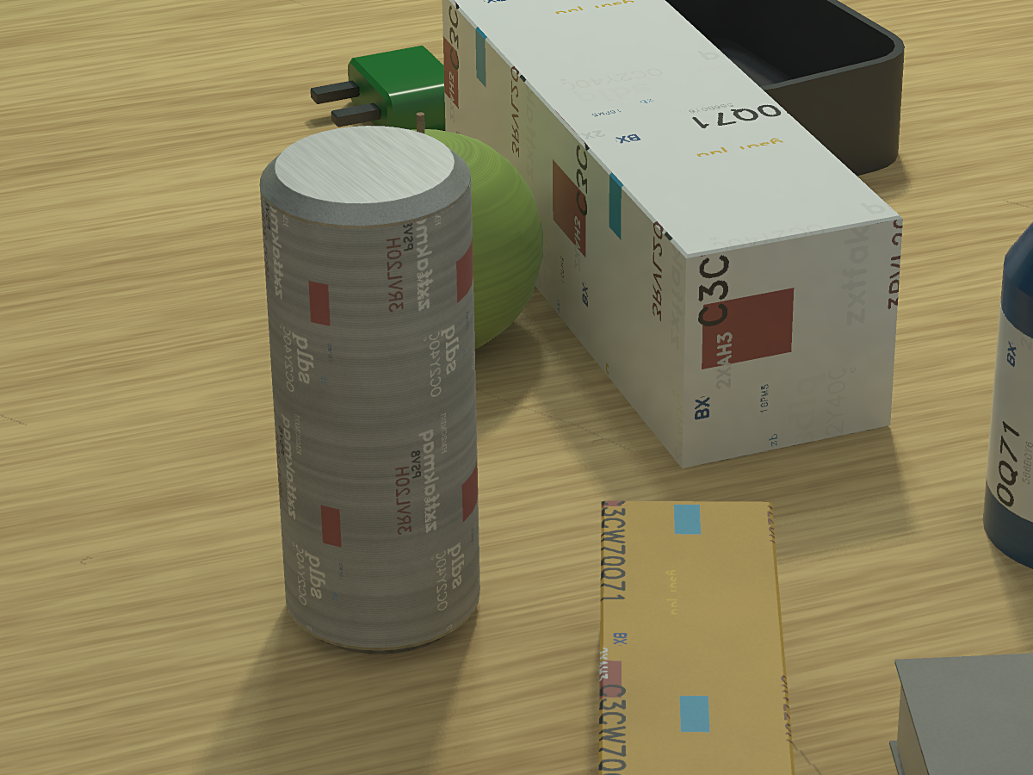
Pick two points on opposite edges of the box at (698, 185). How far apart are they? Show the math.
Actual size ~ 10.1 cm
Edge pixels: (551, 305), (789, 113)
Size in the image = sqrt((789 - 551)**2 + (305 - 113)**2) = 306 px
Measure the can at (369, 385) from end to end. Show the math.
Actual size ~ 14.0 cm
Edge pixels: (364, 126), (376, 653)
Size in the image = sqrt((376 - 364)**2 + (653 - 126)**2) = 527 px
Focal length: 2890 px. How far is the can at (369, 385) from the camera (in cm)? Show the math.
Depth = focal length * actual size / size in the image = 2890 * 14.0 / 527 = 76.8 cm
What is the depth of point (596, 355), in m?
0.904
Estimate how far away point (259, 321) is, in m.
0.933
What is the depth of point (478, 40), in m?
0.959
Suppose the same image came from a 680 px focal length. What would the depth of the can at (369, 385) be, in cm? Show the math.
Depth = focal length * actual size / size in the image = 680 * 14.0 / 527 = 18.1 cm
